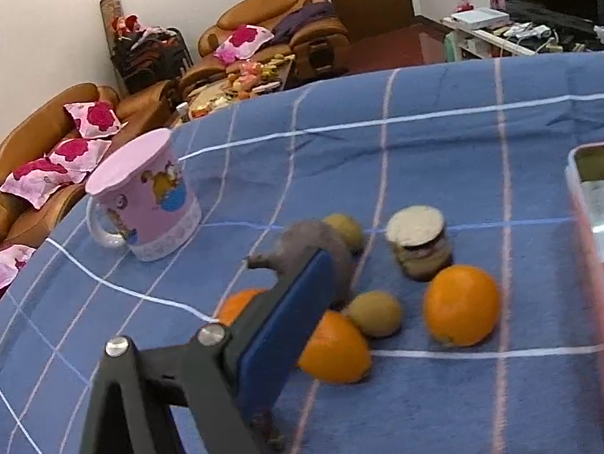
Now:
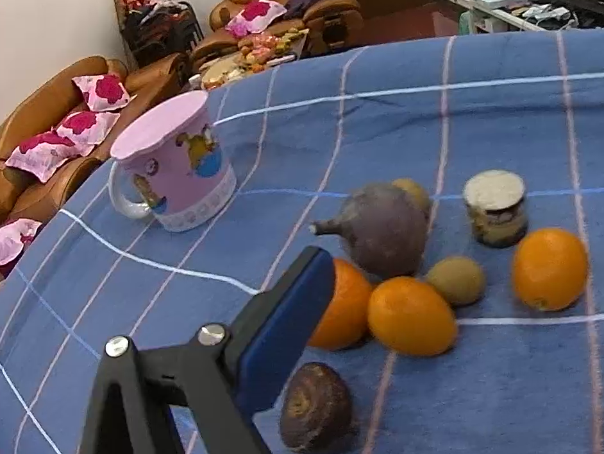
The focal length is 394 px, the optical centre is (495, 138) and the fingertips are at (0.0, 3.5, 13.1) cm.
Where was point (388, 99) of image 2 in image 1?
[334, 134]
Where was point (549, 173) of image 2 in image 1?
[481, 205]
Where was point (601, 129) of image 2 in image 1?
[536, 158]
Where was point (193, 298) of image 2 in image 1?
[157, 323]
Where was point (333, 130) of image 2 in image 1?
[285, 164]
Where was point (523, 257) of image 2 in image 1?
[433, 293]
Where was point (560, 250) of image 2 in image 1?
[468, 287]
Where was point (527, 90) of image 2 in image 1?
[462, 121]
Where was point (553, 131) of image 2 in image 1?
[487, 163]
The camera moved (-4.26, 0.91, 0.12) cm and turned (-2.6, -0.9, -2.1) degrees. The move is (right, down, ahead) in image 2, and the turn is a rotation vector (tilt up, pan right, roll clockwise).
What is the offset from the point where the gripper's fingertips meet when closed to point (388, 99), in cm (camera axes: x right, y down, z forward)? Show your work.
Match in image 1: (334, 134)
Lens distortion: too large to triangulate
Estimated depth ≈ 30.5 cm
Right of the camera ≈ -8.5 cm
Down from the camera ≈ -3.1 cm
From the fingertips = (right, down, depth) - fingertips = (-8.5, -3.1, 30.5) - (0.0, 3.5, 13.1) = (-8.5, -6.6, 17.4) cm
Is that point where the fingertips would close? no
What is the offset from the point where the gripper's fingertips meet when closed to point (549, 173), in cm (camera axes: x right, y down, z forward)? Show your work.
Match in image 1: (481, 205)
Lens distortion: small
With the camera's turn undone = (481, 205) rotated by (2.6, 0.9, 2.1) degrees = (485, 186)
Shift in x = 485 - 549 = -64 px
Pixels from centre = 485 - 495 = -10 px
Depth = (focal length · move right - pixels from centre · move ahead) / shift = (394 · (-4.26) - (-10) · 0.12) / (-64) = (-1678.44 - (-1.2)) / (-64) = -1677.24 / (-64) = 26.2 cm
Right of the camera = (x - centre x) · depth / focal length = (549 - 495) · 26.2 / 394 = 3.6 cm
Down from the camera = (y - centre y) · depth / focal length = (173 - 138) · 26.2 / 394 = 2.3 cm
From the fingertips = (right, down, depth) - fingertips = (3.6, 2.3, 26.2) - (0.0, 3.5, 13.1) = (3.6, -1.2, 13.1) cm
Is that point where the fingertips would close? no
